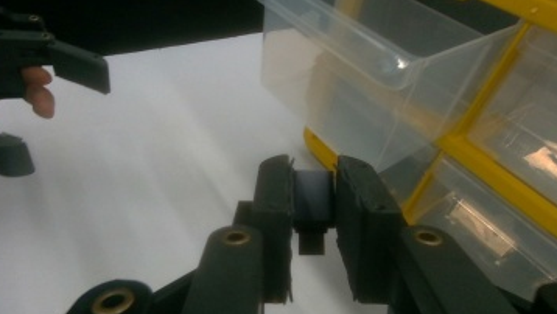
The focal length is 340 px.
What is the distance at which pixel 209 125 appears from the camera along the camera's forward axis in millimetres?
393

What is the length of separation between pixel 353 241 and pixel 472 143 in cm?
19.6

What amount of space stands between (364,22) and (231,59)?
0.30 metres

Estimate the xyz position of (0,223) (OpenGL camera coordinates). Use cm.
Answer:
(-22.4, -5.3, -27.2)

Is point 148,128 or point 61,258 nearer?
point 61,258

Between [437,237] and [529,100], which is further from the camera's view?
[529,100]

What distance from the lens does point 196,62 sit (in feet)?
1.58

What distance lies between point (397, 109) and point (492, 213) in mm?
122

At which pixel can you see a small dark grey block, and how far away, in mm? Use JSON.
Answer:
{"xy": [311, 199], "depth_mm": 92}

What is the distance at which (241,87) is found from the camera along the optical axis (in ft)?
1.49

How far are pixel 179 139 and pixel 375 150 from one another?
0.24 meters

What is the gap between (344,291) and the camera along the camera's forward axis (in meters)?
0.27

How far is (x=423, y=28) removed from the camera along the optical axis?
20.3cm

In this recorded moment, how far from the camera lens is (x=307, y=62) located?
206 mm

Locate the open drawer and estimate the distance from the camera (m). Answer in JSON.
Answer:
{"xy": [357, 59], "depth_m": 0.152}

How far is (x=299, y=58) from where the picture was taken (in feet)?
0.69

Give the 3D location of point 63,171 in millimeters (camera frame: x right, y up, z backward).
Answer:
(-202, -14, -316)

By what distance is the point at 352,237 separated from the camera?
0.262 feet

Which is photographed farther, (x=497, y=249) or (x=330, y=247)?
(x=330, y=247)
